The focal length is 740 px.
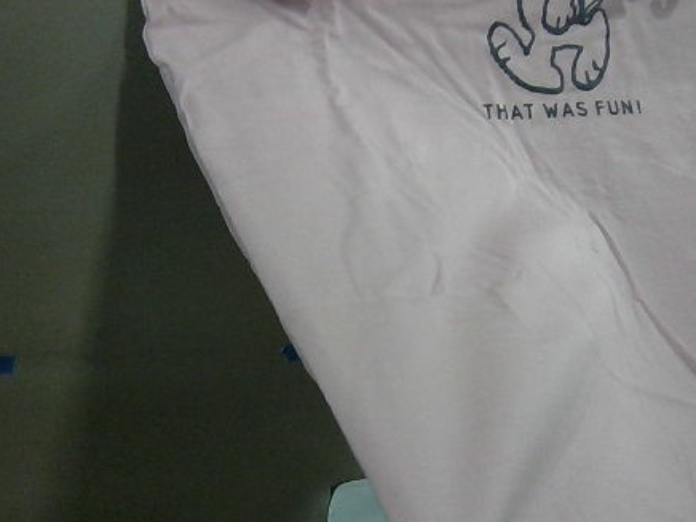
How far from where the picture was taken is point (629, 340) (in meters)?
0.410

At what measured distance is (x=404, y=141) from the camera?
0.407 meters

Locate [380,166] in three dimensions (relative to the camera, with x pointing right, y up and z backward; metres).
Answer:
(0.017, 0.049, -0.390)

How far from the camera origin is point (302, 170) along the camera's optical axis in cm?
37.5

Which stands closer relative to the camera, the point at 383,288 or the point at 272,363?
the point at 383,288

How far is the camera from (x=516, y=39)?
0.453 metres

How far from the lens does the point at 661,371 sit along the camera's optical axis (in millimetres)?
412

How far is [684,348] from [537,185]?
0.128 metres

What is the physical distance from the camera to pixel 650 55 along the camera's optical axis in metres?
0.475

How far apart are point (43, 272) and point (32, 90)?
0.097 m

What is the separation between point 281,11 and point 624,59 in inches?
8.67

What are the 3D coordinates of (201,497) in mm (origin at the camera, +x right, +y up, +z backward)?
(-85, -138, -438)

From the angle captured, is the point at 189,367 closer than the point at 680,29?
Yes

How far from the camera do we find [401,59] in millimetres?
434

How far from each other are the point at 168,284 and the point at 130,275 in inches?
0.83

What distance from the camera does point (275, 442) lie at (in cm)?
44.5

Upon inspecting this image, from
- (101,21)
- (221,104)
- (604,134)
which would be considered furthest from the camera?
(604,134)

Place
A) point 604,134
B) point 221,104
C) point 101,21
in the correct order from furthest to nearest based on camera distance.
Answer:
1. point 604,134
2. point 101,21
3. point 221,104

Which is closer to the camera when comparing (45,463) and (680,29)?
(45,463)

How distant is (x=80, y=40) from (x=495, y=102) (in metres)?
0.236

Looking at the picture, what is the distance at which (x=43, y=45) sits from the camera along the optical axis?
40.8 cm

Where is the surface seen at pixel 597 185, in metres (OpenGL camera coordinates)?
(0.152, 0.046, -0.446)

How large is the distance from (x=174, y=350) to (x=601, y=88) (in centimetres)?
30.6
